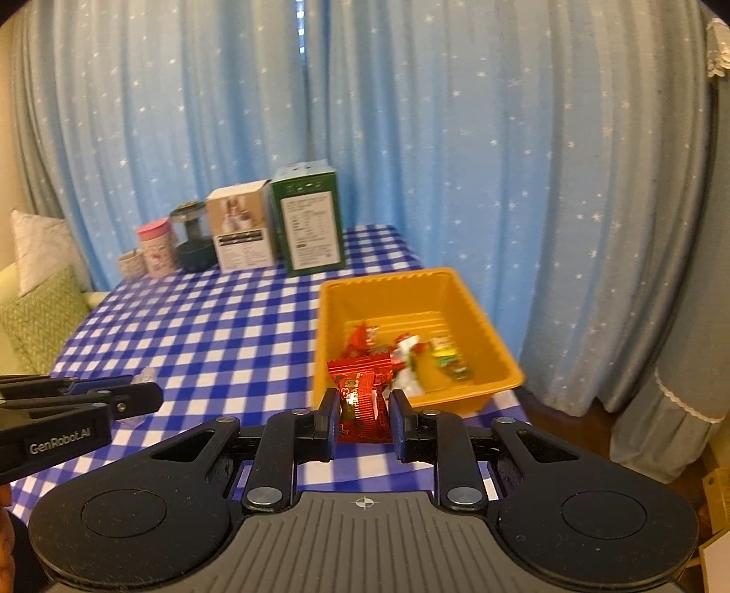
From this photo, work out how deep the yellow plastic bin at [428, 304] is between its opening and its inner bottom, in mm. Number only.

66

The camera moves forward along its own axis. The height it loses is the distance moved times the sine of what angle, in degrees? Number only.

31

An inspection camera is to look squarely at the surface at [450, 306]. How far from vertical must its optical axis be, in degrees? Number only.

76

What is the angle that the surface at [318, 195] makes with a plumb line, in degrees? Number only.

3

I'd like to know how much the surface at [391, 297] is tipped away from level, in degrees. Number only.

74

